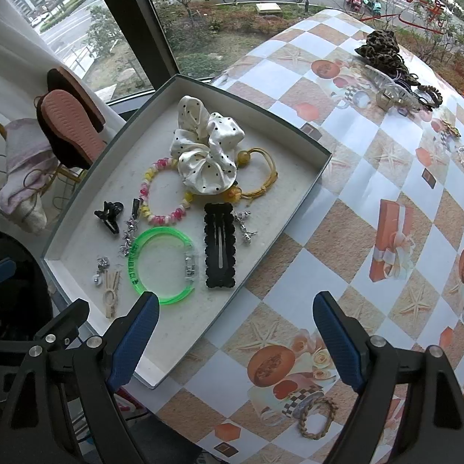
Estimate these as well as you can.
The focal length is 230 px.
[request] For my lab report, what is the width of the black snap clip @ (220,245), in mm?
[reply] Around 29 millimetres
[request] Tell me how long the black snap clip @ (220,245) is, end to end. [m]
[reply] Around 0.081 metres
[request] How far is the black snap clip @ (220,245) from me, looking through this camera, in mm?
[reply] Around 220 millimetres
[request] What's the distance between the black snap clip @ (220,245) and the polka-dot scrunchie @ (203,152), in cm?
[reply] Around 9.0 centimetres
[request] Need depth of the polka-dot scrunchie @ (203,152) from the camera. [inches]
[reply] Around 8.1 inches
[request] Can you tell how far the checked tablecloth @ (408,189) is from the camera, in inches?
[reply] Around 8.6 inches
